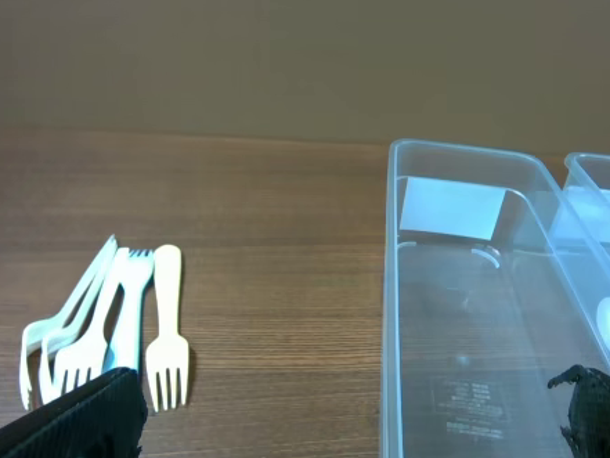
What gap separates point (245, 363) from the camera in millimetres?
305

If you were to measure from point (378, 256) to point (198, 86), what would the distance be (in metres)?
0.332

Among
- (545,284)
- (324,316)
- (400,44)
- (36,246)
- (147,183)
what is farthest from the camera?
(400,44)

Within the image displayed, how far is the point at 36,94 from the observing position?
591mm

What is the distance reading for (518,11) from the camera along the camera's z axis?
20.06 inches

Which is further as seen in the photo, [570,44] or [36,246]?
[570,44]

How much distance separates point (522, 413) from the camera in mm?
271

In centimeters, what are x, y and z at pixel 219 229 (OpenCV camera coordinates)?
(-7.9, 0.0, 43.4)

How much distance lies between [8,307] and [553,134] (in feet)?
2.123

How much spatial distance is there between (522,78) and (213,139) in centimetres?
41.1

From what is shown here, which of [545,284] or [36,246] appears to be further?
[36,246]

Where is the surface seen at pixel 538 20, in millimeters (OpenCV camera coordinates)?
(283, -254, 513)

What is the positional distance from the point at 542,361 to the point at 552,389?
2.4 cm

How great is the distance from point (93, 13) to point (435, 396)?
21.21 inches

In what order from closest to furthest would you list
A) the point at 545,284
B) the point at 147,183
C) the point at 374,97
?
the point at 545,284 → the point at 147,183 → the point at 374,97

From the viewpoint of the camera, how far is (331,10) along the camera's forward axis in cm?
52.1

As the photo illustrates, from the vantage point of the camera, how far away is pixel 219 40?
54.6cm

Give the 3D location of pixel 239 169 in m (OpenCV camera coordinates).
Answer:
(-0.074, -0.069, 0.536)

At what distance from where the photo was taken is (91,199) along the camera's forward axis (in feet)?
1.537

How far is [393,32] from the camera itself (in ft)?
1.743

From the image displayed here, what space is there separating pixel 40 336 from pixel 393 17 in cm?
47.2

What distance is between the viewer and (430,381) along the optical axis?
29.2 centimetres

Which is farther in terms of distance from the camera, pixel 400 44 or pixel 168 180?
pixel 400 44
